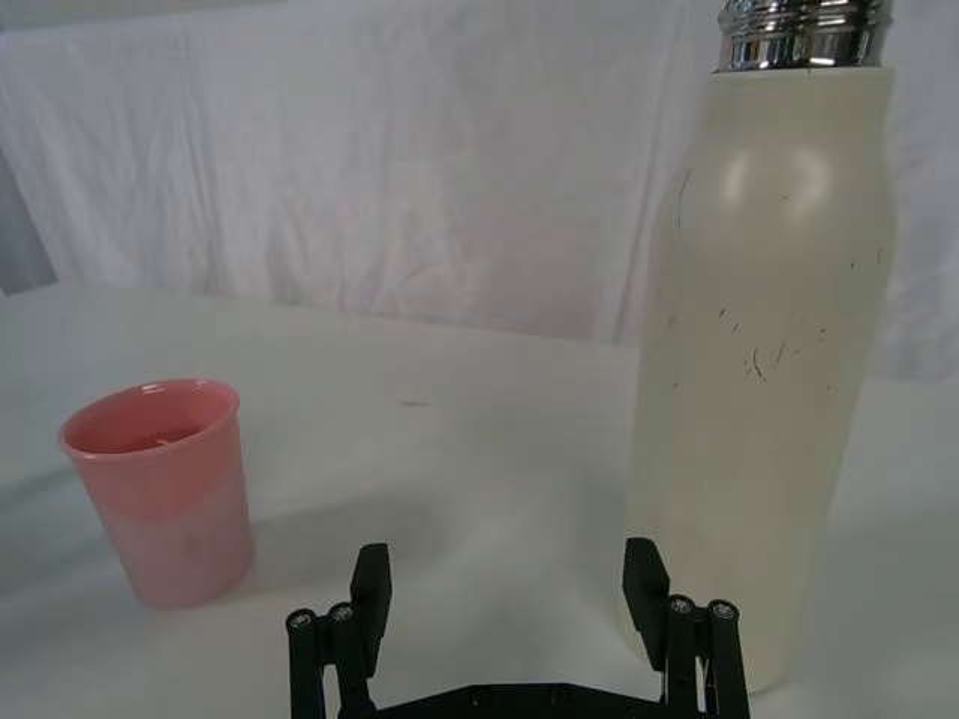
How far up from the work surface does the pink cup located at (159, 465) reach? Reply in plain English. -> Its top is 84 millimeters up.
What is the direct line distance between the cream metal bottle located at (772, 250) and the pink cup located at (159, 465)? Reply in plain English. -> They're about 219 millimeters apart.
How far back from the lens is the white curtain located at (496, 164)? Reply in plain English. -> 574 millimeters, roughly.
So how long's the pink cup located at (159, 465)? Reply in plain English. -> It measures roughly 101 millimeters.
